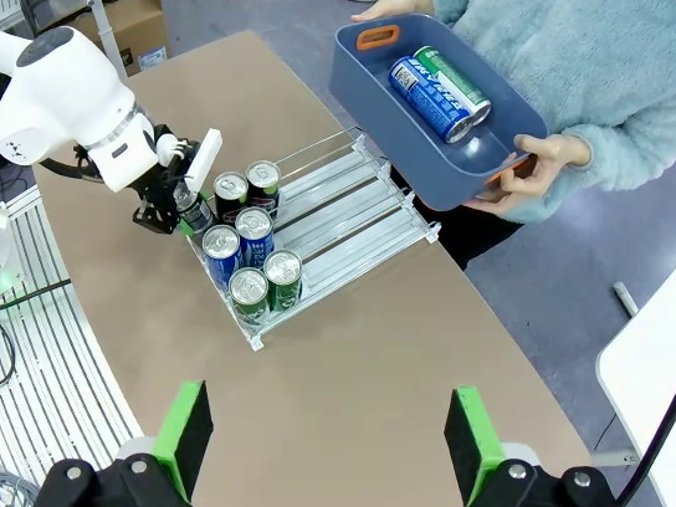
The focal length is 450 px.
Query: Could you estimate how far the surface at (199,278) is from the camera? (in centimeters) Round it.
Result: 71 centimeters
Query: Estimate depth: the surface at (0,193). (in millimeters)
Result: 1632 millimeters
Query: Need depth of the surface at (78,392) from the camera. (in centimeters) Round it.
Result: 73 centimeters
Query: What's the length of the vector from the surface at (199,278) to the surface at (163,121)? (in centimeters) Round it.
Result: 36 centimeters
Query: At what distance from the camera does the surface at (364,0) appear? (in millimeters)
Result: 2377 millimeters
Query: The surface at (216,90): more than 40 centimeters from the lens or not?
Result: yes
